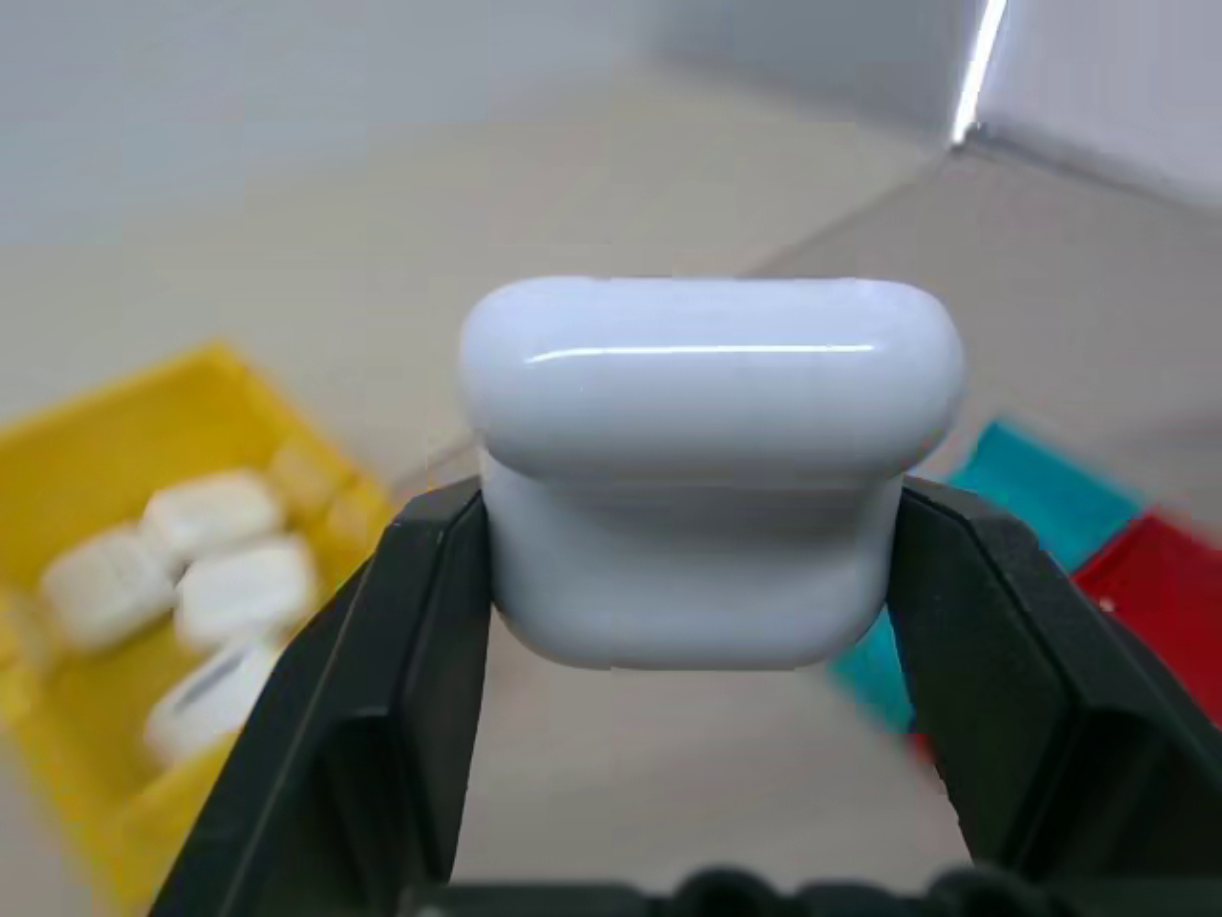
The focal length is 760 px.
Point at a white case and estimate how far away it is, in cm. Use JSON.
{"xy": [711, 459], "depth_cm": 7.4}
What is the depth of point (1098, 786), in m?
0.06
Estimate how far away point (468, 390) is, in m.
0.08
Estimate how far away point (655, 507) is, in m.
0.08
